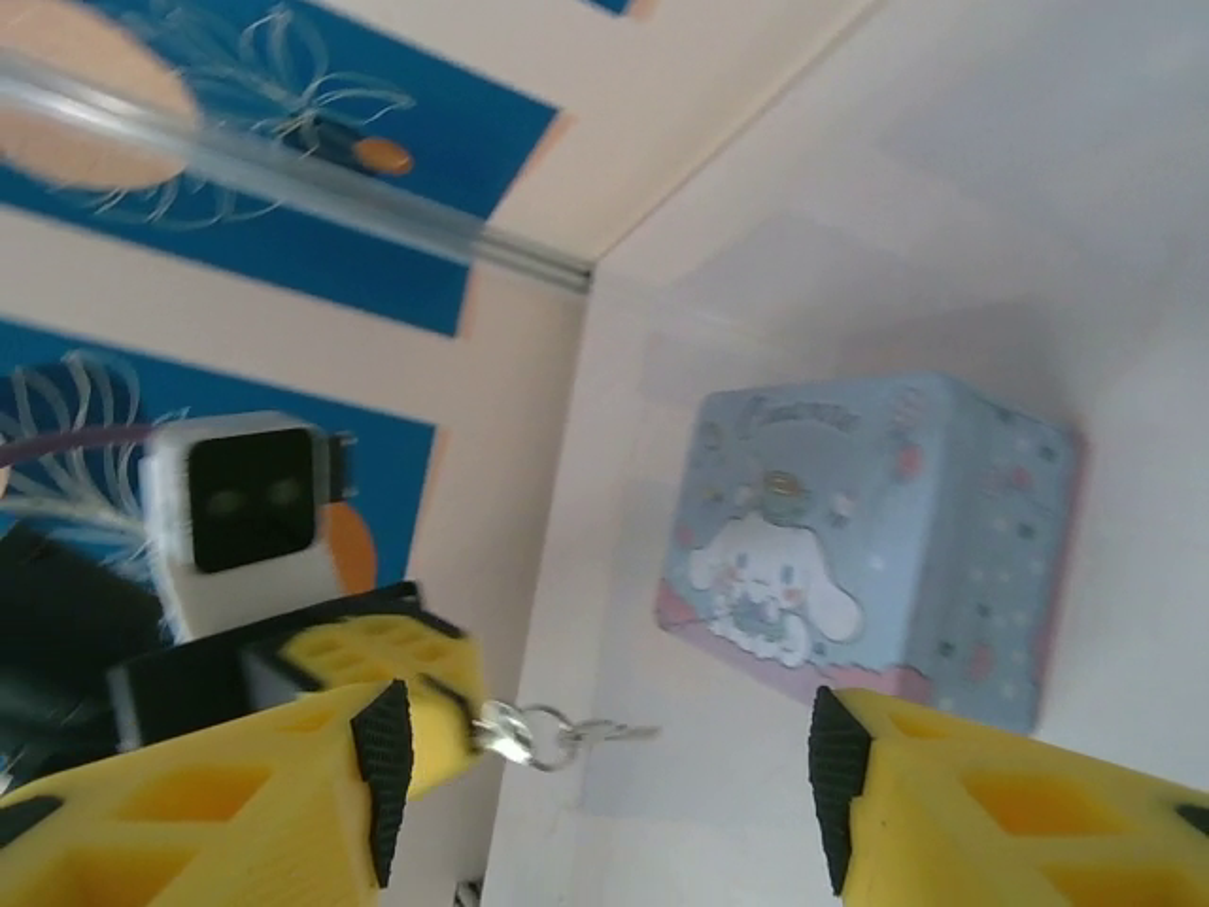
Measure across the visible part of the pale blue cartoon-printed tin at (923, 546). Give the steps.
Actual size ~ 17.8 cm
Edge pixels: (679, 506), (1059, 569)
Size in pixels = sqrt((1059 - 679)**2 + (569 - 506)**2) = 385 px
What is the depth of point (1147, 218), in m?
0.28
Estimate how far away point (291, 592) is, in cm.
23.8
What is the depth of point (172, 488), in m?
0.21
